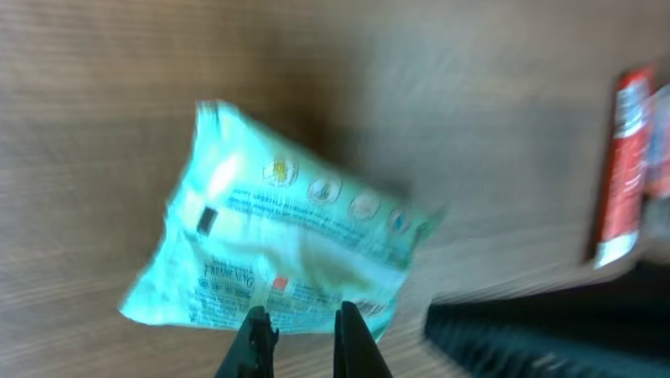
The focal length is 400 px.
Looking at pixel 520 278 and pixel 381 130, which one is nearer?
pixel 381 130

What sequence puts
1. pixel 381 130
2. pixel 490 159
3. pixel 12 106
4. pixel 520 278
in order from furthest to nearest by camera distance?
pixel 520 278 > pixel 490 159 > pixel 381 130 > pixel 12 106

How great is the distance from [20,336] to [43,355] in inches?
0.47

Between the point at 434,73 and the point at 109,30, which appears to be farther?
the point at 434,73

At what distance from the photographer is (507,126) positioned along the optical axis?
0.782 ft

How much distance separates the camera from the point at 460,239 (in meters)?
0.249

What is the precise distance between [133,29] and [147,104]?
25mm

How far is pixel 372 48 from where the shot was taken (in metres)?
0.178

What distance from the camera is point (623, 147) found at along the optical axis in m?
0.291

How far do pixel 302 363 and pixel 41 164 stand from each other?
11.9cm

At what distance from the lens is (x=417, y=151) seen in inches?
8.22

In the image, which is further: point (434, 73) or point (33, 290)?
point (434, 73)

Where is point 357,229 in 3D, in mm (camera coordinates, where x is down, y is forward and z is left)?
(17, 170, -9)

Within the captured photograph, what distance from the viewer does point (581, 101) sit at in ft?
0.878

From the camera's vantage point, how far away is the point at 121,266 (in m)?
0.151

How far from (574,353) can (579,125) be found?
18.8cm

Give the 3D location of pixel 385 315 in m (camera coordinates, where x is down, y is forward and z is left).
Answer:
(0.065, 0.209, -0.026)

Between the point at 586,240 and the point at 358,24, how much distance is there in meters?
0.271

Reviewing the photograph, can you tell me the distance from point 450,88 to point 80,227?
178 mm

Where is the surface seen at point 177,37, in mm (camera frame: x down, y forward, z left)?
(-53, 137, 56)

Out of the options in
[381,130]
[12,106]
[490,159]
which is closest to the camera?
[12,106]

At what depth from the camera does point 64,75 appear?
12.4 centimetres

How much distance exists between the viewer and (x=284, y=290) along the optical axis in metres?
0.161
